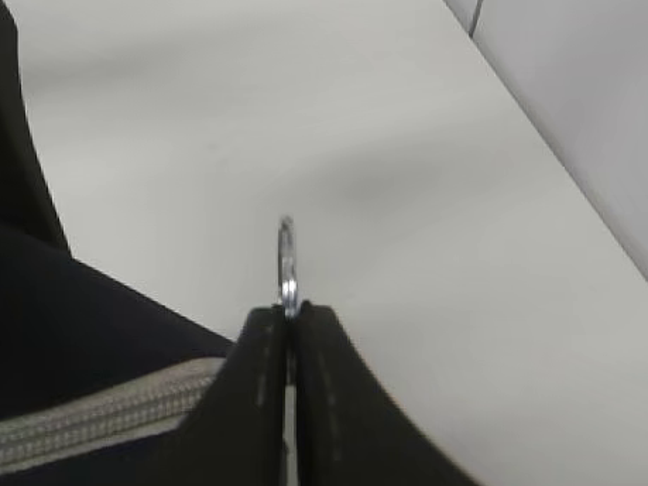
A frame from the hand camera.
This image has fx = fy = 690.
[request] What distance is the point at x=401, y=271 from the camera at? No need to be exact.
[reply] Approx. 0.36 m
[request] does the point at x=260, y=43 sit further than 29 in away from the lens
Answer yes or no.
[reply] No
